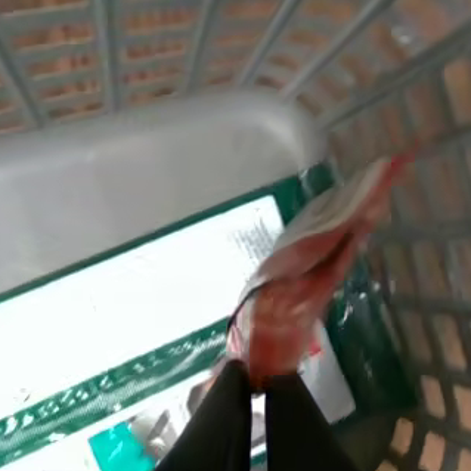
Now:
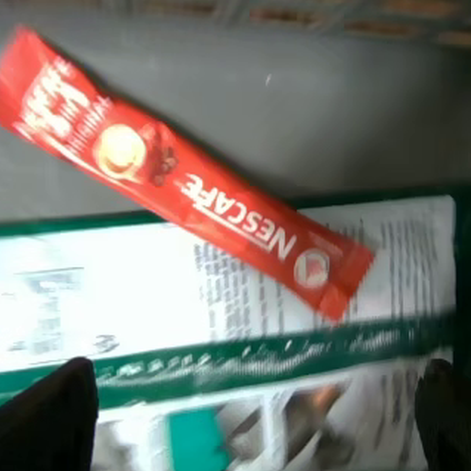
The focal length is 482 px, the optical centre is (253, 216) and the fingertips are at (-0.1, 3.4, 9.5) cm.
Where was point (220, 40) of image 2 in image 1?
[43, 140]
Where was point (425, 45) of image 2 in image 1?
[193, 94]
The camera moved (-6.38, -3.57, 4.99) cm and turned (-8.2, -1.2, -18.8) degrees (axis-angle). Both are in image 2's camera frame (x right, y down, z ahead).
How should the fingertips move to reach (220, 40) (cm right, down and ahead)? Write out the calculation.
Match in image 1: (43, 140)
Lens distortion: small
Corrected for the turn = (43, 140) rotated by (8.2, 1.2, 18.8) degrees = (94, 4)
Parallax in x = 94 - 220 = -126 px
Pixels from centre = 94 - 253 = -159 px
Depth = (focal length * move right - pixels from centre * move ahead) / parallax = (482 * (-6.38) - (-159) * 4.99) / (-126) = (-3075.16 - (-793.41)) / (-126) = -2281.75 / (-126) = 18.1 cm
Right of the camera = (x - centre x) * depth / focal length = (220 - 253) * 18.1 / 482 = -1.2 cm
Down from the camera = (y - centre y) * depth / focal length = (40 - 216) * 18.1 / 482 = -6.6 cm
From the fingertips = (right, down, depth) - fingertips = (-1.2, -6.6, 18.1) - (-0.1, 3.4, 9.5) = (-1.1, -10.0, 8.6) cm
Would closing now pinch that exact spot? no
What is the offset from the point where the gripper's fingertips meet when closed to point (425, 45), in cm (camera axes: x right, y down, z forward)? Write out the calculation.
Match in image 1: (193, 94)
Lens distortion: small
Corrected for the turn = (193, 94) rotated by (8.2, 1.2, 18.8) degrees = (256, 7)
Parallax in x = 256 - 425 = -169 px
Pixels from centre = 256 - 253 = 3 px
Depth = (focal length * move right - pixels from centre * move ahead) / parallax = (482 * (-6.38) - 3 * 4.99) / (-169) = (-3075.16 - 14.97) / (-169) = -3090.13 / (-169) = 18.3 cm
Right of the camera = (x - centre x) * depth / focal length = (425 - 253) * 18.3 / 482 = 6.5 cm
Down from the camera = (y - centre y) * depth / focal length = (45 - 216) * 18.3 / 482 = -6.5 cm
From the fingertips = (right, down, depth) - fingertips = (6.5, -6.5, 18.3) - (-0.1, 3.4, 9.5) = (6.6, -9.9, 8.8) cm
Would closing now pinch that exact spot? no
